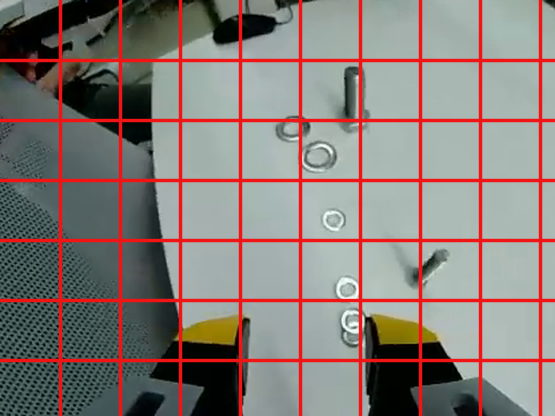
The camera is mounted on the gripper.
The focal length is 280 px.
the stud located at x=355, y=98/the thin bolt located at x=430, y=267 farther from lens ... The stud.
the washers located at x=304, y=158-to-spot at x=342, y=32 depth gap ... 106 millimeters.
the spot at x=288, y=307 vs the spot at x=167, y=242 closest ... The spot at x=288, y=307.
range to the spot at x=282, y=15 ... 442 millimeters.
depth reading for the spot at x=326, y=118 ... 288 millimeters.
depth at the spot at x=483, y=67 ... 286 millimeters.
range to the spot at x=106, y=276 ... 210 millimeters.
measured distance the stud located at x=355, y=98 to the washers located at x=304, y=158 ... 75 millimeters.
